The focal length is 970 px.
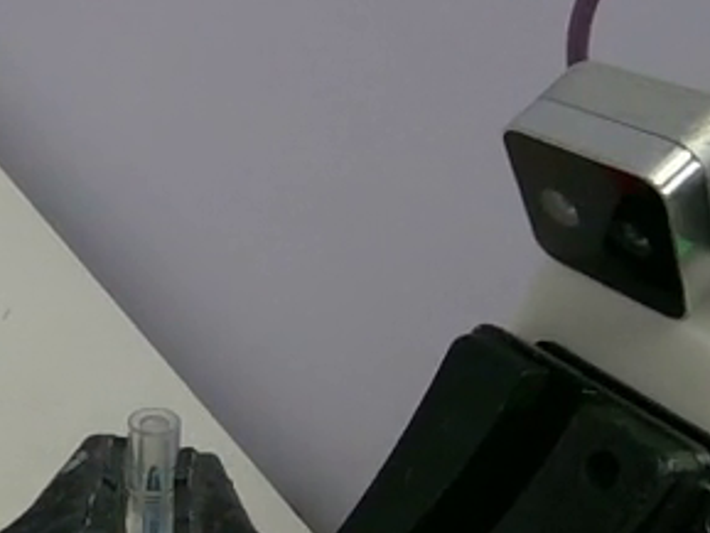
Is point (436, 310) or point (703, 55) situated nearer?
point (703, 55)

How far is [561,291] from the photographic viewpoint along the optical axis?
0.222m

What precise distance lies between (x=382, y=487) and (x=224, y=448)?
59.4 cm

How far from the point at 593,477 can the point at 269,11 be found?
24.35 inches

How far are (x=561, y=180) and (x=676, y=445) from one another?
56 mm

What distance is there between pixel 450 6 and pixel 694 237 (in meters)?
0.554

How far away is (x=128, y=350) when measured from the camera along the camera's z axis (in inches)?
30.49

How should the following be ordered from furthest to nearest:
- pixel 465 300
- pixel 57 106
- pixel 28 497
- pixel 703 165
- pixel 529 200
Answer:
pixel 57 106, pixel 465 300, pixel 28 497, pixel 529 200, pixel 703 165

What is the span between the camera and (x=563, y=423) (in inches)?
8.34

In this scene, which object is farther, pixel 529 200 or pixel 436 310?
pixel 436 310

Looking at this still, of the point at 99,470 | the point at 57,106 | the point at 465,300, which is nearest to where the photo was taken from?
the point at 99,470

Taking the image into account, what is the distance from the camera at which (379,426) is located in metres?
0.803

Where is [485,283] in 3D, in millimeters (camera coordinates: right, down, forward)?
(95, 14, 754)

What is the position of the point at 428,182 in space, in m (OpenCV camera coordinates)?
(0.052, -0.061, 0.750)

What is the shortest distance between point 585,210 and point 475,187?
1.774 ft

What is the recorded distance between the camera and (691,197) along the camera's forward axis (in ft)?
0.624

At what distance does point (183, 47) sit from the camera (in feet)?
2.573

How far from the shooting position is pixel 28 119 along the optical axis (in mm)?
840

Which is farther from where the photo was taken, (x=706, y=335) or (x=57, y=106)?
(x=57, y=106)

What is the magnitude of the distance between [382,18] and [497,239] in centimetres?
18.2

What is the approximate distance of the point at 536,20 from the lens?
27.76 inches

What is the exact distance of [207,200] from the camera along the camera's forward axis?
805 mm

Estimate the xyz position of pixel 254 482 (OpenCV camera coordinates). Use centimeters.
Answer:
(-8.3, 18.0, 79.0)
